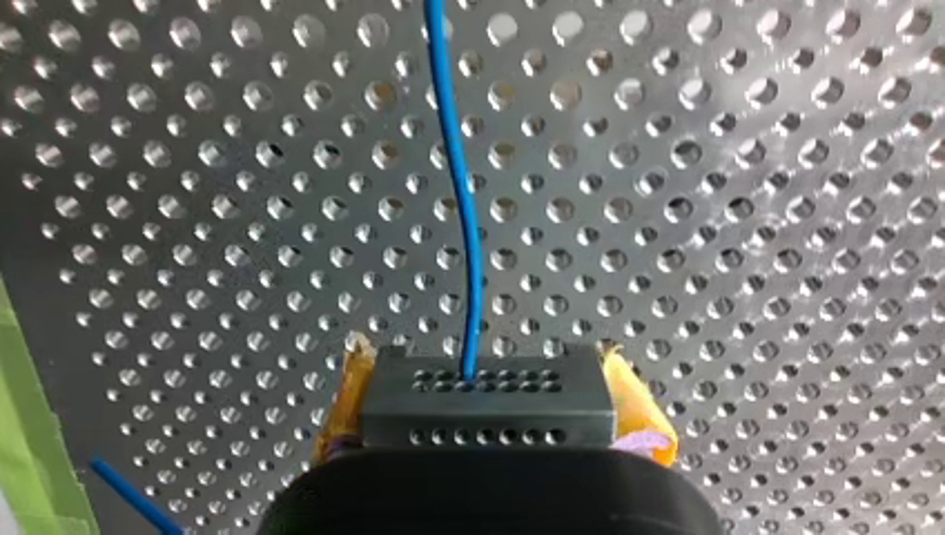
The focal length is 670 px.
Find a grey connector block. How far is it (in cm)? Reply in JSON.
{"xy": [533, 404], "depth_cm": 11.5}
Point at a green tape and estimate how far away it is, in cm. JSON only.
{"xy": [43, 491], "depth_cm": 33.3}
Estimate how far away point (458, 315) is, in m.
0.261
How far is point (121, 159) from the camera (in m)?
0.237
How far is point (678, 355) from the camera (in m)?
0.264
